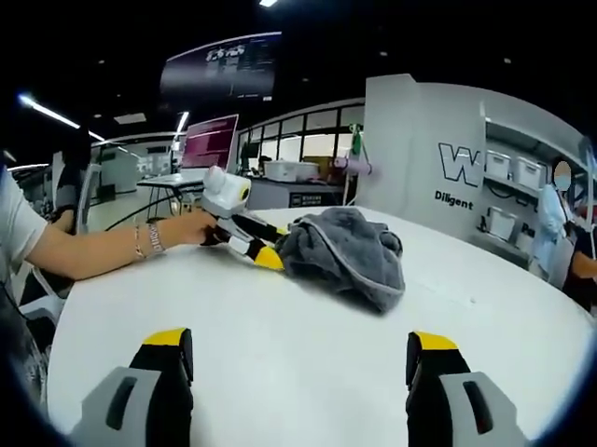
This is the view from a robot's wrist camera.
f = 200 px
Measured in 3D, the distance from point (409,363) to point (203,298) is 24 centimetres.
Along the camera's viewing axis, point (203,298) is 23 centimetres out.
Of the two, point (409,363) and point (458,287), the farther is point (458,287).
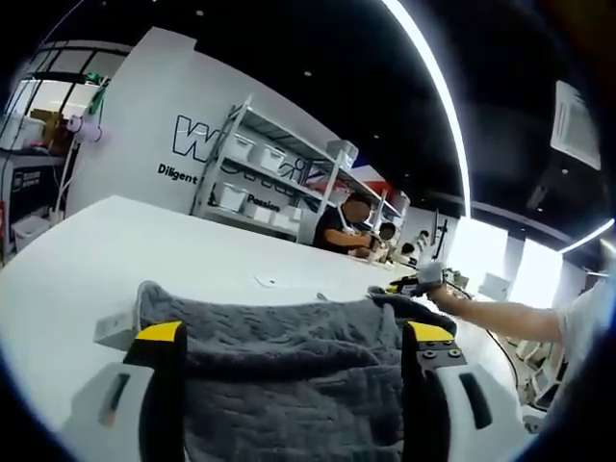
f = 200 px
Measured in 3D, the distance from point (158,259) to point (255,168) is 187 centimetres.
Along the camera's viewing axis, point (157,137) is 173 centimetres out.
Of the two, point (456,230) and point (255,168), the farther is point (456,230).
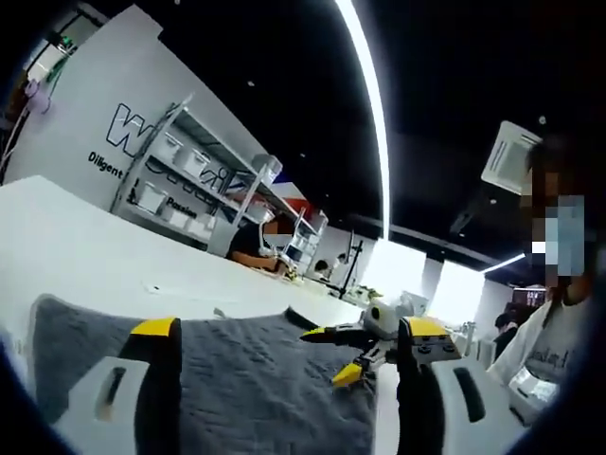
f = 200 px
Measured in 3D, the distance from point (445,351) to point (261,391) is 21 centimetres.
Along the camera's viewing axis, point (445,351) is 6 centimetres out.
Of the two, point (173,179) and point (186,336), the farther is point (173,179).
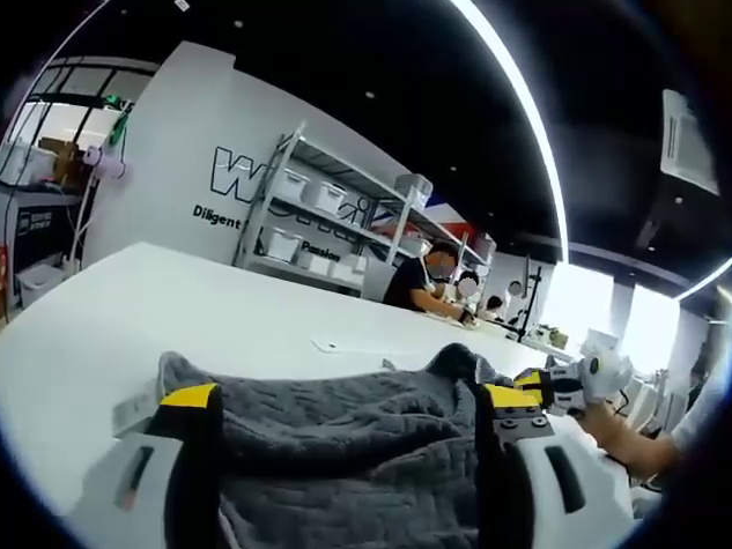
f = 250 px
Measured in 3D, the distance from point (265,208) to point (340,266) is 99 centimetres.
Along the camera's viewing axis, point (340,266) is 250 centimetres out.
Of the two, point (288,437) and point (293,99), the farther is point (293,99).
